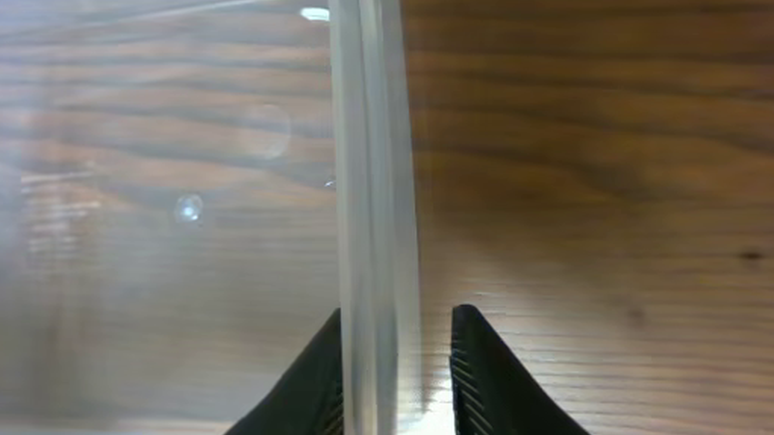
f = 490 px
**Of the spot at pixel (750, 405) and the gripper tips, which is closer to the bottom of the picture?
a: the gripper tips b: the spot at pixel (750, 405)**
b

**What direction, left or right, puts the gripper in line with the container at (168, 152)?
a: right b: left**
b

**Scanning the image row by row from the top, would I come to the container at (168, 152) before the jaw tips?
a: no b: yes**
b

